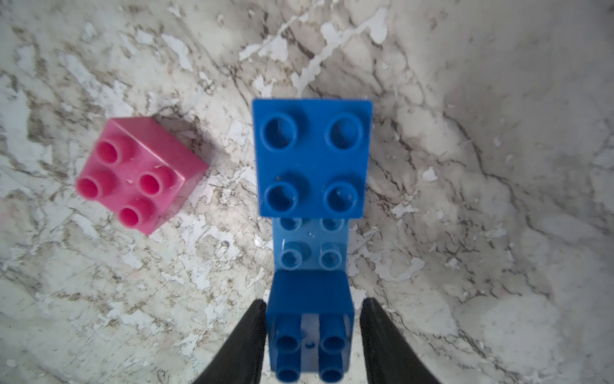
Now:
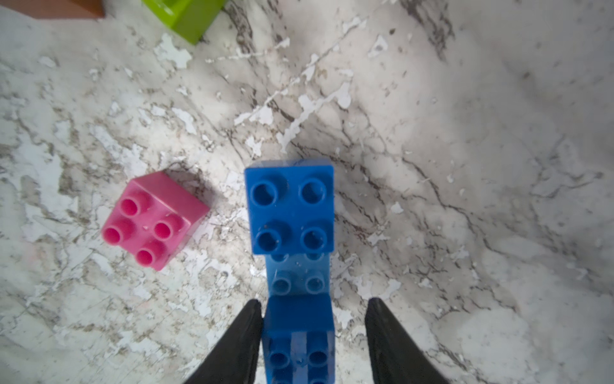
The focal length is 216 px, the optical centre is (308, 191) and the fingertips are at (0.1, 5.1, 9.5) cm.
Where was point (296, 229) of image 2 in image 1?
[318, 184]
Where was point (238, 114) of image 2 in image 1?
[245, 46]
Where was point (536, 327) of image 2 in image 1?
[569, 316]
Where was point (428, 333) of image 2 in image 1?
[449, 317]
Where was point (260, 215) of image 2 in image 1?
[271, 163]
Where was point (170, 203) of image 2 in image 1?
[160, 153]
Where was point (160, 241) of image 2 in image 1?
[147, 198]
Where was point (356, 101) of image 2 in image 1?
[393, 34]
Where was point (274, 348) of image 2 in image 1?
[281, 329]
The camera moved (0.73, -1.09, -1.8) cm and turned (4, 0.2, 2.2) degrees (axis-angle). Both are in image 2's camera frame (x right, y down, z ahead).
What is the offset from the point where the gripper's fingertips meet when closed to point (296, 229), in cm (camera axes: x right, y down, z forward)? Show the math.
In image 1: (318, 184)
Lens distortion: small, but non-square pixels can throw off triangulation
Depth: about 8.3 cm
Right of the camera = (x - centre x) * depth / focal length = (296 - 308) * 8.3 / 216 = -0.5 cm
Down from the camera = (y - centre y) * depth / focal length = (229 - 191) * 8.3 / 216 = 1.5 cm
From the fingertips = (right, down, depth) - fingertips = (-0.5, 1.5, 8.3) - (0.1, 5.1, 9.5) = (-0.6, -3.6, -1.2) cm
If I closed now, would that point be between the fingertips? no
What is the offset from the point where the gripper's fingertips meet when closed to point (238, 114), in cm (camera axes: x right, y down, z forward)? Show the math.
In image 1: (245, 46)
Lens distortion: small
Without the rotation = (245, 46) rotated by (-4, -0.2, -2.2) degrees = (242, 69)
Shift in y = 69 - 114 = -45 px
Pixels from centre = 69 - 191 = -122 px
Depth = (focal length * move down - pixels from centre * move ahead) / shift = (216 * (-1.09) - (-122) * (-1.8)) / (-45) = (-235.44 - 219.6) / (-45) = -455.04 / (-45) = 10.1 cm
Right of the camera: about -3.3 cm
Down from the camera: about -3.4 cm
From the fingertips = (right, down, depth) - fingertips = (-3.3, -3.4, 10.1) - (0.1, 5.1, 9.5) = (-3.4, -8.5, 0.6) cm
If I closed now, would that point be between the fingertips? no
